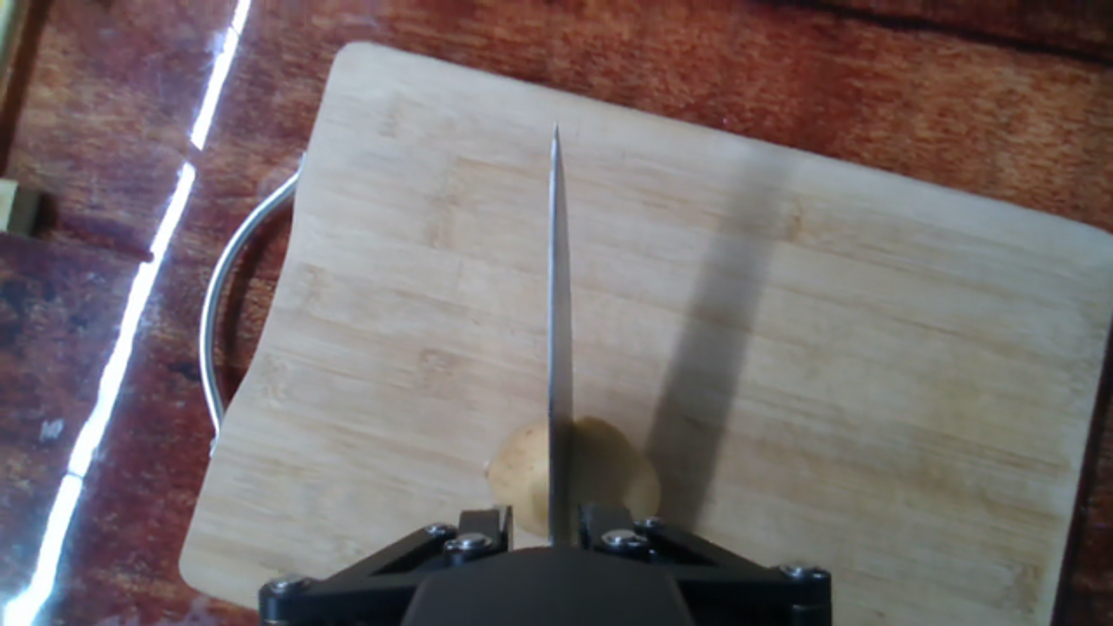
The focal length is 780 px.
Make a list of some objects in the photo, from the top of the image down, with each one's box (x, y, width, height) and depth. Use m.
wooden cutting board: [181, 43, 932, 581], 0.313 m
brown potato: [487, 417, 174, 120], 0.254 m

